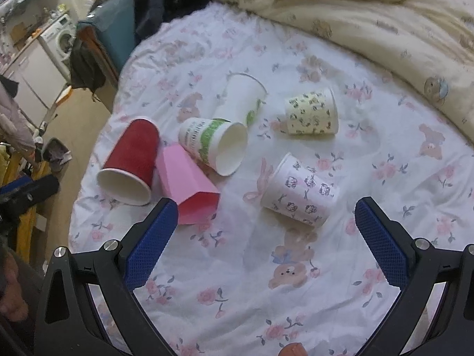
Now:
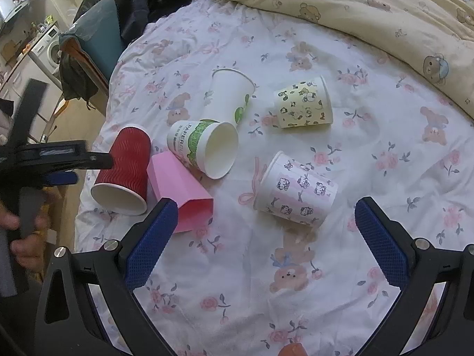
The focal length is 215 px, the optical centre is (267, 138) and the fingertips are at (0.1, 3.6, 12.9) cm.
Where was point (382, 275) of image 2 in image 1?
[381, 275]
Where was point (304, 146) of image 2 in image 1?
[309, 152]
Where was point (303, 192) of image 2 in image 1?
[309, 191]
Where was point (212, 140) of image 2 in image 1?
[225, 138]
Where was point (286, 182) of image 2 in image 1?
[294, 181]
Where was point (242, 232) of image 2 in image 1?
[245, 228]
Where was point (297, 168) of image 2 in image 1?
[304, 169]
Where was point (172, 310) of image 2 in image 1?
[166, 301]
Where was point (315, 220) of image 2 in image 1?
[318, 218]
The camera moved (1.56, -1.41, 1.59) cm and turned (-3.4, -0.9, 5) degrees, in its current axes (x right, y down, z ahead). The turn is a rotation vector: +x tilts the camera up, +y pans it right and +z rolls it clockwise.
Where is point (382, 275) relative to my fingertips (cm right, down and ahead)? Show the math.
Same point in image 1: (381, 275)
Lens distortion: too large to triangulate
Depth by eye: about 17.2 cm
Right of the camera: about 12.6 cm
Down from the camera: about 14.8 cm
Offset = (right, down, depth) - fingertips = (12.6, 14.8, 17.2) - (0.1, 3.6, 12.9) = (12.5, 11.2, 4.3) cm
If I closed now, would that point be between the fingertips? no
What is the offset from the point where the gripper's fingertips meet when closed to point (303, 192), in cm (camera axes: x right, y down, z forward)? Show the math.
Same point in image 1: (309, 191)
Lens distortion: small
Corrected for the turn = (309, 191) rotated by (3.4, 0.9, -5) degrees = (316, 174)
Disparity in y = 174 - 192 = -18 px
Pixels from centre = 174 - 138 = 36 px
Depth = (focal length * move down - pixels from centre * move ahead) / disparity = (215 * (-1.41) - 36 * 1.59) / (-18) = (-303.15 - 57.24) / (-18) = -360.39 / (-18) = 20.0 cm
Right of the camera: about 3.5 cm
Down from the camera: about 5.2 cm
Offset = (right, down, depth) - fingertips = (3.5, 5.2, 20.0) - (0.1, 3.6, 12.9) = (3.4, 1.6, 7.1) cm
If I closed now, would that point be between the fingertips? no
